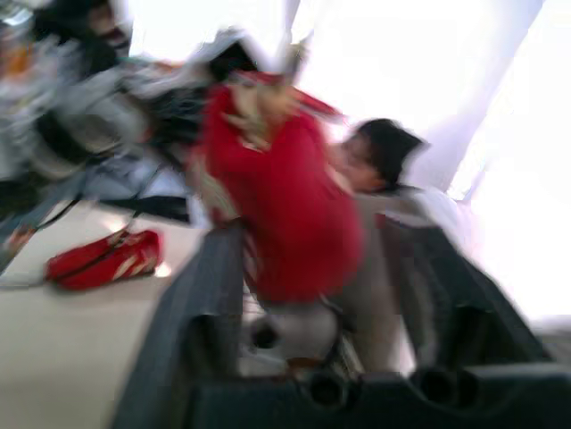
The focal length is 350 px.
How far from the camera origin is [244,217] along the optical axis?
4.04 inches

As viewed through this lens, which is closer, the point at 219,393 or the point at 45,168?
the point at 219,393

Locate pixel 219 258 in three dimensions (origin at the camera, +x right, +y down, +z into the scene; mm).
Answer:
(-15, 11, 82)

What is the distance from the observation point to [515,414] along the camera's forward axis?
5.3 centimetres

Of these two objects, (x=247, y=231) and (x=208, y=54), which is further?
(x=208, y=54)

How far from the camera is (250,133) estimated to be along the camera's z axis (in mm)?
107

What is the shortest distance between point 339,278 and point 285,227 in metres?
0.02

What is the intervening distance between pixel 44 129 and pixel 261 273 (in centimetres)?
30.5

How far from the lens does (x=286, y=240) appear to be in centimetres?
10.0

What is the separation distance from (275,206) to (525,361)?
2.62 inches

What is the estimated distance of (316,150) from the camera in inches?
4.21

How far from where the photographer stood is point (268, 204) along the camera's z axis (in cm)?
9.9

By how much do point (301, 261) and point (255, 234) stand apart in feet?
0.05

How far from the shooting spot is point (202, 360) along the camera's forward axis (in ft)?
0.25

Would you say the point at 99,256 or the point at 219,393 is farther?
the point at 99,256

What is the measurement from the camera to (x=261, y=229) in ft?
0.33

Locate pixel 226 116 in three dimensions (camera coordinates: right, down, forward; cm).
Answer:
(-1.8, -3.1, 11.0)
